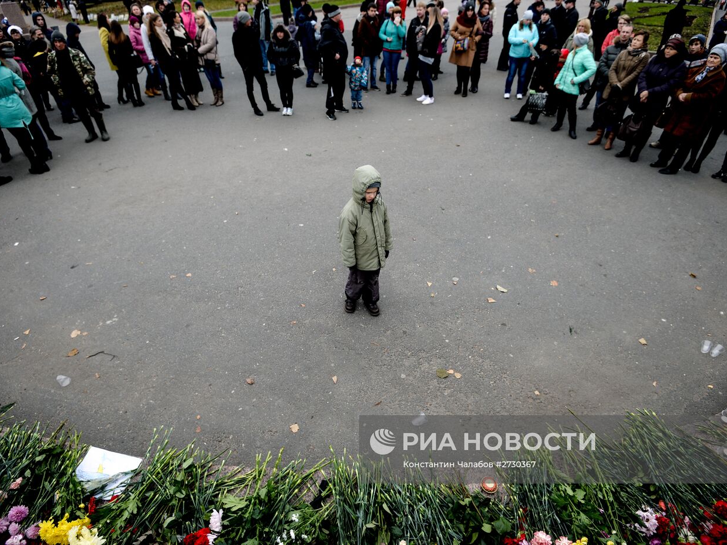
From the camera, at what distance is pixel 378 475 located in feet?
10.7

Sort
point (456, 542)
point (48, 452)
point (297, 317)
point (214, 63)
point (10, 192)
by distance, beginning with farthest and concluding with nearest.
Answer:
point (214, 63) > point (10, 192) > point (297, 317) > point (48, 452) > point (456, 542)

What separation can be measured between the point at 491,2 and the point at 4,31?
35.7 ft

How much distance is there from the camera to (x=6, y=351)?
450 centimetres

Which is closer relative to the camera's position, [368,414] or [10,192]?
[368,414]

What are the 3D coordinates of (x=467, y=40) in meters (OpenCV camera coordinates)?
(2.34, -5.23, 9.78)

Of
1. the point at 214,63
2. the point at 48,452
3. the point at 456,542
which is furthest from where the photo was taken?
the point at 214,63

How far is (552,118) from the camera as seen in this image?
9.78 metres

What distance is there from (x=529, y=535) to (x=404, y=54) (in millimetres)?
15346

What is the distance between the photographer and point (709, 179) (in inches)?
286

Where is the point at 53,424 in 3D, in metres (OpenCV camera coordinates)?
(-2.74, 1.35, 3.80)

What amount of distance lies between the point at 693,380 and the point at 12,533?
18.2ft

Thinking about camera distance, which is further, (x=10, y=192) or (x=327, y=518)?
(x=10, y=192)

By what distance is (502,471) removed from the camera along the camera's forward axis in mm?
3369

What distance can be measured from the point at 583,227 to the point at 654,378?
2.61 metres

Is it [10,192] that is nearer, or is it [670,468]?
[670,468]

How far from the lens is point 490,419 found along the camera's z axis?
3820 mm

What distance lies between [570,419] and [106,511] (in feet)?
12.0

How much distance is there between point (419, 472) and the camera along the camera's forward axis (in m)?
3.28

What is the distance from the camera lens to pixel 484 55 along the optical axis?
1254 cm

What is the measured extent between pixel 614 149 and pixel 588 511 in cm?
751

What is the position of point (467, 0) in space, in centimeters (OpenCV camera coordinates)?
(263, -691, 1104)

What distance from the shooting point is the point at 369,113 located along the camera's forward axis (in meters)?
10.1
